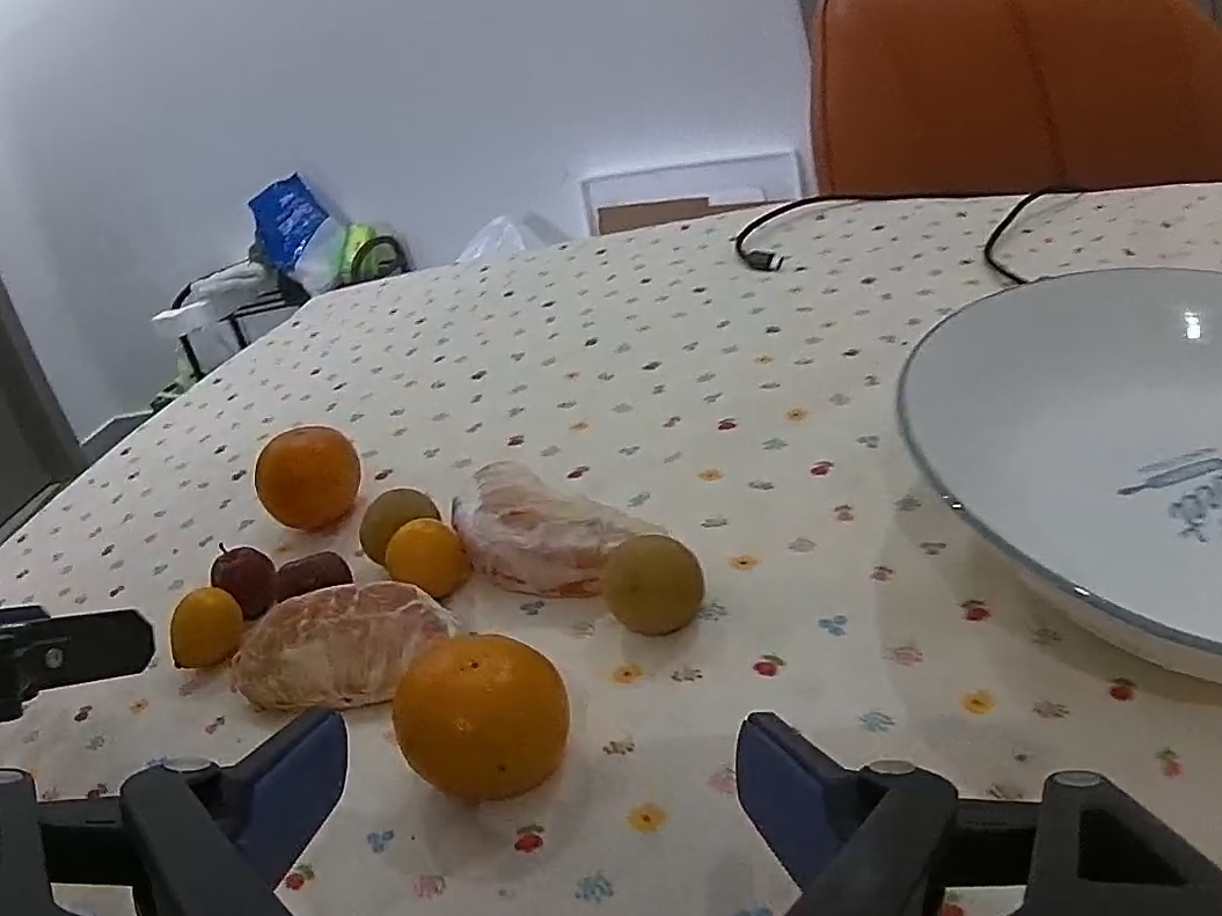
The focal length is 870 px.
Since the bigger orange at (x=478, y=711) won't move, the white plate at (x=1199, y=460) must go to the left in the image to meet it.
In this shot, the vertical image direction of the white plate at (x=1199, y=460) with respect to the bigger orange at (x=478, y=711) is up.
